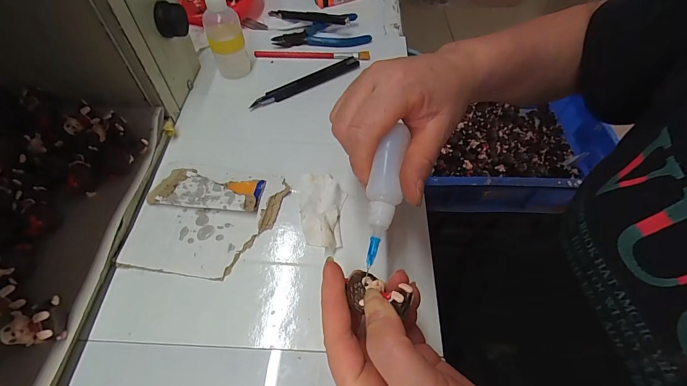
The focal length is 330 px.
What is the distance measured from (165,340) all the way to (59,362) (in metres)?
0.061

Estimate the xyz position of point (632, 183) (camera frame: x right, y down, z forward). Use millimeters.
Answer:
(167, -6, 191)

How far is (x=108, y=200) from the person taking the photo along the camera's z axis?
0.932 ft

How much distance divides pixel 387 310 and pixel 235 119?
268 millimetres

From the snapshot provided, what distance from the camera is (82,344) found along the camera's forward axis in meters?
0.232

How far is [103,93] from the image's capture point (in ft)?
1.023

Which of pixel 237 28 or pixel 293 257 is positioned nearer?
pixel 293 257

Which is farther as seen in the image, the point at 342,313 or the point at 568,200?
the point at 568,200

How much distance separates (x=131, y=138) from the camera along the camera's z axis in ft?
0.987

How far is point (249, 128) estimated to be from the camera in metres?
0.351

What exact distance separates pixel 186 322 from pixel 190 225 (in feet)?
0.258

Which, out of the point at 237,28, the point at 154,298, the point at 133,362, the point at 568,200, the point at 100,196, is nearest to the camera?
the point at 133,362

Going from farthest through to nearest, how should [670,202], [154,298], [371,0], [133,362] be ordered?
[371,0], [154,298], [133,362], [670,202]

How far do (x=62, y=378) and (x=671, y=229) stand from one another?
1.206 ft

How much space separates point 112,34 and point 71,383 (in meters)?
0.255

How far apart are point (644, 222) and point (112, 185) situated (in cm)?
37.6

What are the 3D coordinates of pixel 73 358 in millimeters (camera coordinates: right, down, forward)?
(-182, 112, 224)

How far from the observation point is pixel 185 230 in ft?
0.914

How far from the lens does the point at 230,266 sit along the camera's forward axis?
0.867 feet

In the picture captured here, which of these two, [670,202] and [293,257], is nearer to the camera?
[670,202]

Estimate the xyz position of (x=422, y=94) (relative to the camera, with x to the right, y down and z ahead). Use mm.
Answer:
(49, -61, 207)

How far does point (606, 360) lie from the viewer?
0.649 ft

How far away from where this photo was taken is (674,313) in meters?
0.167
